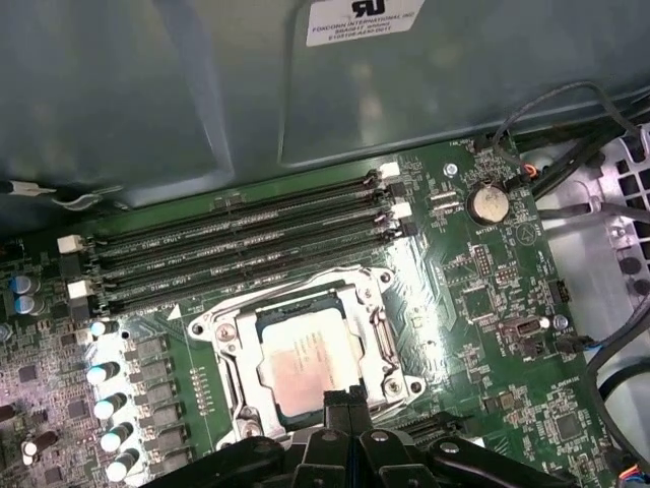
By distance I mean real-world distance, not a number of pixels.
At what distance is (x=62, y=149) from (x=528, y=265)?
0.22m

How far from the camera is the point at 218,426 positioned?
0.18m

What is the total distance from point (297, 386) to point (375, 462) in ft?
0.31

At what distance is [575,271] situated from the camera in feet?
0.78

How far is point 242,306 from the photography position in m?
0.19

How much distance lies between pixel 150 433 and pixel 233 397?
3.9cm

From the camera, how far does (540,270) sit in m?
0.22

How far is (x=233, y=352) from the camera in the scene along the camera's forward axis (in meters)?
0.19

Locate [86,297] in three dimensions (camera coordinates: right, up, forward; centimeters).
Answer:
(-9.9, -2.1, 16.7)

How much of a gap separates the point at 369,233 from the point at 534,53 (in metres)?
0.10

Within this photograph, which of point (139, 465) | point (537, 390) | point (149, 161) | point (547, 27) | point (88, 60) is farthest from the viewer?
point (537, 390)

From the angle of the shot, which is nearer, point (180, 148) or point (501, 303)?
point (180, 148)

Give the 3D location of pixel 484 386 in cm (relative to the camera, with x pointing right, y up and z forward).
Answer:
(8.3, -7.1, 20.5)

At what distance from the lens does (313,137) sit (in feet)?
0.56

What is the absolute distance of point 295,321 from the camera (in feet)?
0.62

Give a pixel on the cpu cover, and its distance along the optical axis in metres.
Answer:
[391, 351], 0.195 metres

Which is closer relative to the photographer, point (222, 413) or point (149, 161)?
point (149, 161)

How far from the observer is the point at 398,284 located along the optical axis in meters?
0.20
